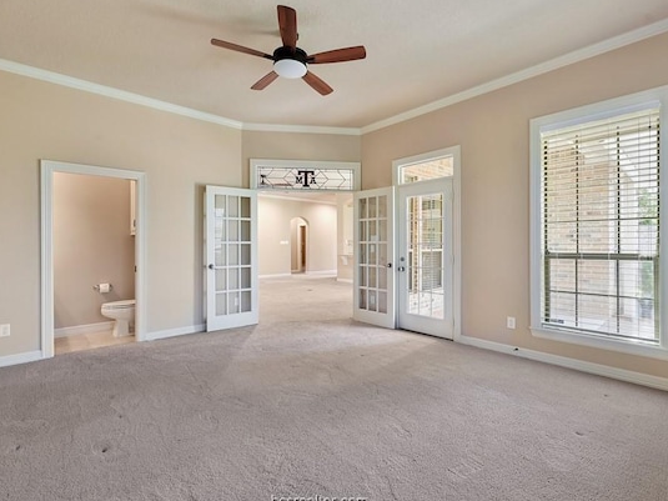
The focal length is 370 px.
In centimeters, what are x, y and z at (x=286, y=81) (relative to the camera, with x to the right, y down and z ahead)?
(-52, -183, 396)

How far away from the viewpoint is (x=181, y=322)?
15.8 ft

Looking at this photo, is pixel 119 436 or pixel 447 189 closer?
pixel 119 436

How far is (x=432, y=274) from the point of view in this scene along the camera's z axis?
4.85 m

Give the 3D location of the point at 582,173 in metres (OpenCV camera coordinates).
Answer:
(2.33, -0.73, 3.54)

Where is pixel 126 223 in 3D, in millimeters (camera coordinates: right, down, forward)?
(-3132, -414, 5388)

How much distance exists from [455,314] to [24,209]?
4851 millimetres

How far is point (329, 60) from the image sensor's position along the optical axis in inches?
117

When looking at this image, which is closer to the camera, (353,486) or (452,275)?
(353,486)

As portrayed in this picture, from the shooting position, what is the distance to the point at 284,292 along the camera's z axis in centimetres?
882

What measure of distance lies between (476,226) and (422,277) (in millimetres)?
1013

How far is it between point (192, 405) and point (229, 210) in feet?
10.1

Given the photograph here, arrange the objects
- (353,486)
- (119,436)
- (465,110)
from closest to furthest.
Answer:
(353,486) < (119,436) < (465,110)

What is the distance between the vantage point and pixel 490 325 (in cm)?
423

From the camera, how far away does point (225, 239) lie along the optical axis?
515 centimetres

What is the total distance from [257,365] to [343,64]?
122 inches

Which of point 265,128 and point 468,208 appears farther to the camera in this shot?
point 265,128

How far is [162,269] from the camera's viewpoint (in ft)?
15.1

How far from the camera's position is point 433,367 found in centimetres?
358

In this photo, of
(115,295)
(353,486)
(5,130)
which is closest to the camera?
(353,486)

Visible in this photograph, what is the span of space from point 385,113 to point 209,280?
3.33m

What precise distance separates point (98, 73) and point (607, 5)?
4.61 meters

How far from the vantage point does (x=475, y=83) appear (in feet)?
13.6
